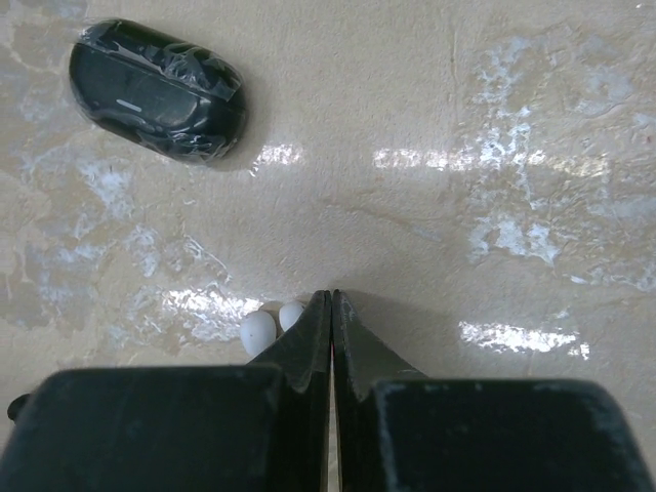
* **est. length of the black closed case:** 6.5cm
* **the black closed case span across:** 3.7cm
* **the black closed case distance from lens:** 13.2cm
